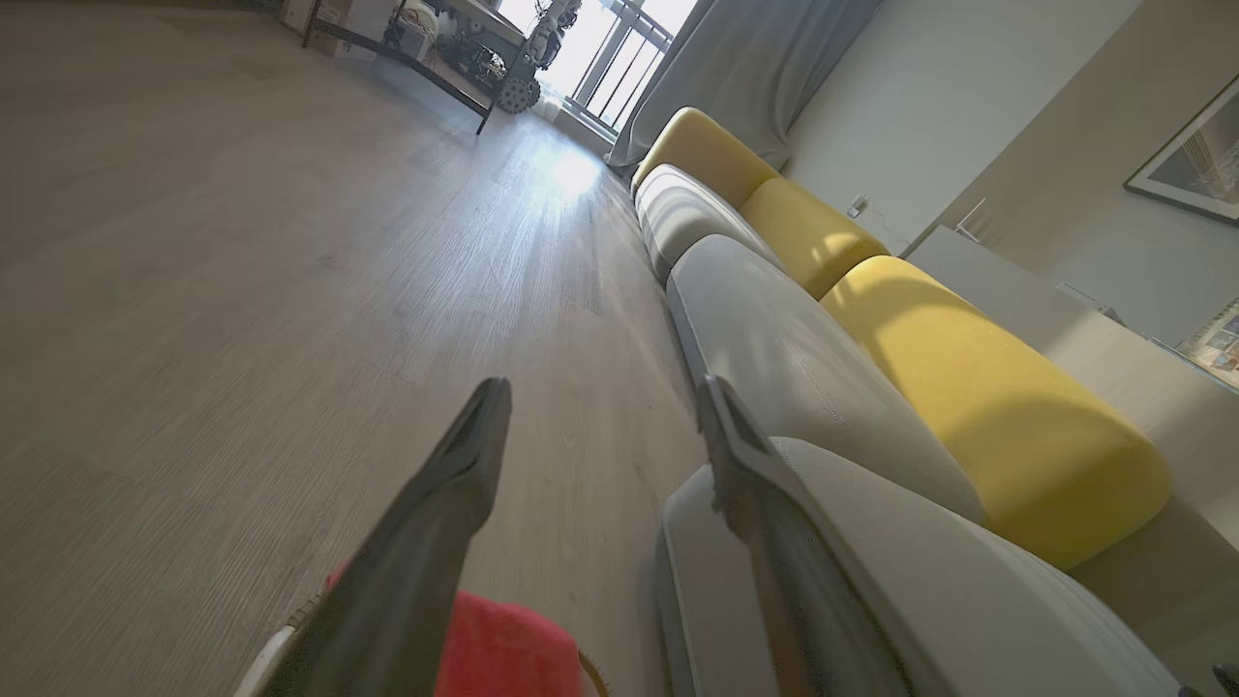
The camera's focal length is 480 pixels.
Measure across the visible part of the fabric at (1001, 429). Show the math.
True span ≈ 106.9 cm
Edges: (829, 291), (1130, 532)
Span in pixels = √((1130 − 829)² + (532 − 291)²) = 386 px
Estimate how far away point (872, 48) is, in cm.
312.5
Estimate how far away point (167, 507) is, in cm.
45.5
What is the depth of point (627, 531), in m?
0.805
